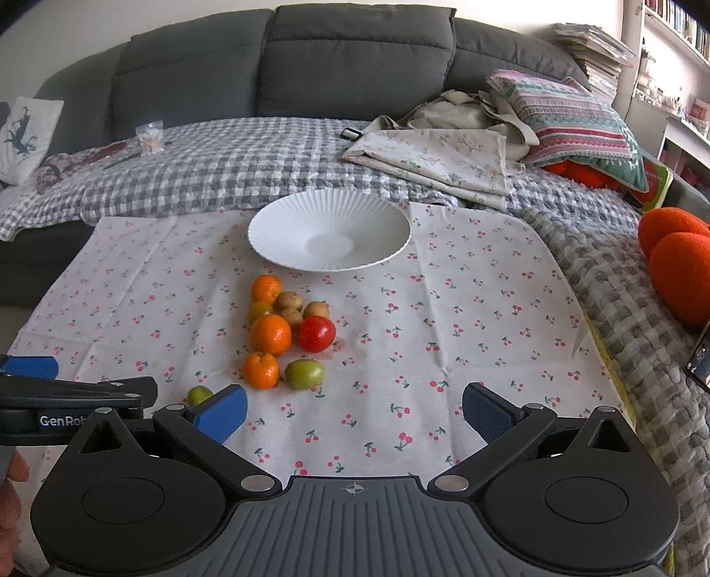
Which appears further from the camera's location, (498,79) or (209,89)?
(209,89)

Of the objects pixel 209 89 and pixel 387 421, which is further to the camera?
pixel 209 89

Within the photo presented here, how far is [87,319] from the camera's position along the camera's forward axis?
332mm

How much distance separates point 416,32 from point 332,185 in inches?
27.57

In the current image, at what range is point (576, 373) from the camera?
0.291 meters

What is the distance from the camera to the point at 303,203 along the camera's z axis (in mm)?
484

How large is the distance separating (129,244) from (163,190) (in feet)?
0.401

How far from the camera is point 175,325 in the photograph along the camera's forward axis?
1.115ft

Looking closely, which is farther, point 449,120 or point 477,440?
point 449,120

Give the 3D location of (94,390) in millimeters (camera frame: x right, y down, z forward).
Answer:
(-124, 40, 117)

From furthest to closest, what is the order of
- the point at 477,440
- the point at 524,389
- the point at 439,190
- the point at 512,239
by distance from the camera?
the point at 439,190 → the point at 512,239 → the point at 524,389 → the point at 477,440

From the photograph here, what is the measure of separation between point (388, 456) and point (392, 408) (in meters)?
0.045

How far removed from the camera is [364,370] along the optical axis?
30.6cm

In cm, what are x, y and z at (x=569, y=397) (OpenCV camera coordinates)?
(21.3, 9.1, 27.2)

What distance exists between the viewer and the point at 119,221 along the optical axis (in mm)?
492

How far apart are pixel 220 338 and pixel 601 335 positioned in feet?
1.451

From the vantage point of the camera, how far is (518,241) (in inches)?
17.74

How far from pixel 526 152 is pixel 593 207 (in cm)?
18.8

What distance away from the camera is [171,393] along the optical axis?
10.82 inches

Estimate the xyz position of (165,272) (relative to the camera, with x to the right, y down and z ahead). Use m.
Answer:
(-0.266, -0.048, 0.406)

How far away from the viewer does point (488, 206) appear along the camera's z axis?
522mm

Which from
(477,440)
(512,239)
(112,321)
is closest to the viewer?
(477,440)

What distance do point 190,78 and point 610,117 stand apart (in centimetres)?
121.9
